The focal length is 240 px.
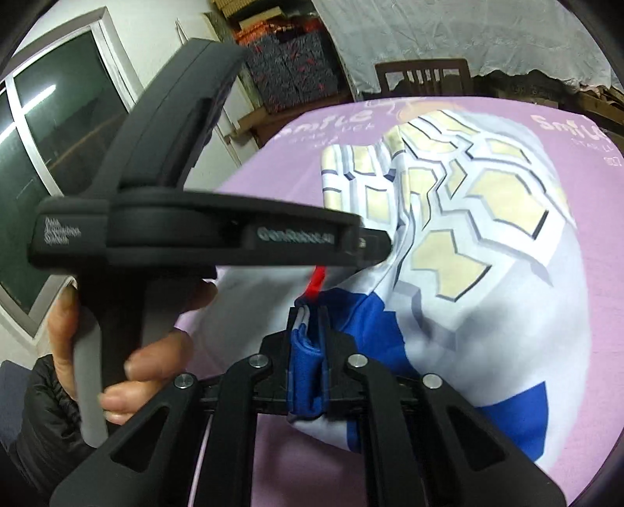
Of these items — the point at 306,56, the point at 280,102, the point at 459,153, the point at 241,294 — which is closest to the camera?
the point at 459,153

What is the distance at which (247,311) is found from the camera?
0.194 m

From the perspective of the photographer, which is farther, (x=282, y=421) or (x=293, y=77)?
(x=293, y=77)

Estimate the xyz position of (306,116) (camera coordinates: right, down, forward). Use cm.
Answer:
(-1.1, -38.6, 58.1)

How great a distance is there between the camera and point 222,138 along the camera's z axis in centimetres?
120.2

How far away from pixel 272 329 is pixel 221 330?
5.1 cm

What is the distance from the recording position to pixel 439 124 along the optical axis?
142mm

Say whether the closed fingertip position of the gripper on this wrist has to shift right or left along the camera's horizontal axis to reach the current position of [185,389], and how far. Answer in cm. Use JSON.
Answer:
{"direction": "left", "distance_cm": 4.0}

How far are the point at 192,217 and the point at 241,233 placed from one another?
0.60 inches

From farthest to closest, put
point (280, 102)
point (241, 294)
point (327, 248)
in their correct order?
point (280, 102)
point (241, 294)
point (327, 248)

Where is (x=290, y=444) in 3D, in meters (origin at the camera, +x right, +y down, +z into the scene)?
(-0.012, 0.110, 0.109)

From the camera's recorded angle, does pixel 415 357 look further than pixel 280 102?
No

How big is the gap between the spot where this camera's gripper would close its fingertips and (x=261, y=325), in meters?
0.065

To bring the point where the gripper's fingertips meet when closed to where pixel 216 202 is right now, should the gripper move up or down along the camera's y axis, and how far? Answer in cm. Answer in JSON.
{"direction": "up", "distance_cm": 5.1}

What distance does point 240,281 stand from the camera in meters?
0.223

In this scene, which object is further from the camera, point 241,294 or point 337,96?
point 337,96

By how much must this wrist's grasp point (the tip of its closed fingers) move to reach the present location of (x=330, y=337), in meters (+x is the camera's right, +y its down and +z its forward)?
(0.007, -0.004, -0.036)

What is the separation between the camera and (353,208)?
0.506 feet

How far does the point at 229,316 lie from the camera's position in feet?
0.645

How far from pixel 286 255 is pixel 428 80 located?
0.966 metres

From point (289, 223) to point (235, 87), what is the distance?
4.939ft

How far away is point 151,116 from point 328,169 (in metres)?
0.128

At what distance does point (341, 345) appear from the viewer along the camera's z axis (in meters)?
0.089

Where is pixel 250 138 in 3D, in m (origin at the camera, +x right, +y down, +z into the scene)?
(-0.379, -0.756, 1.370)

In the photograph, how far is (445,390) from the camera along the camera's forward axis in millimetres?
57

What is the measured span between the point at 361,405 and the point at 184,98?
12.5 cm

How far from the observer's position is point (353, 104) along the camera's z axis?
0.526 meters
